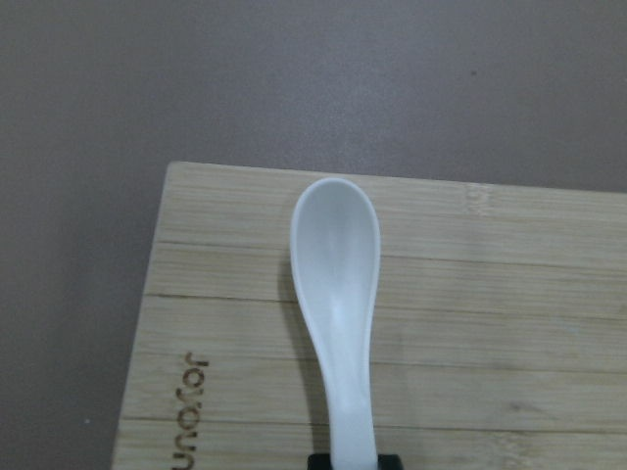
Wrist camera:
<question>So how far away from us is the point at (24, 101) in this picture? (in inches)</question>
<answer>Maybe 9.0 in.</answer>
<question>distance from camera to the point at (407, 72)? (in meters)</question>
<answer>Approximately 0.262 m.</answer>
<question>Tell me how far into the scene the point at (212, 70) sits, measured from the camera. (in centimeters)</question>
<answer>Around 24.8 cm.</answer>
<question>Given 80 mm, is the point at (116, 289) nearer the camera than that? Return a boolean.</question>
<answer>False</answer>
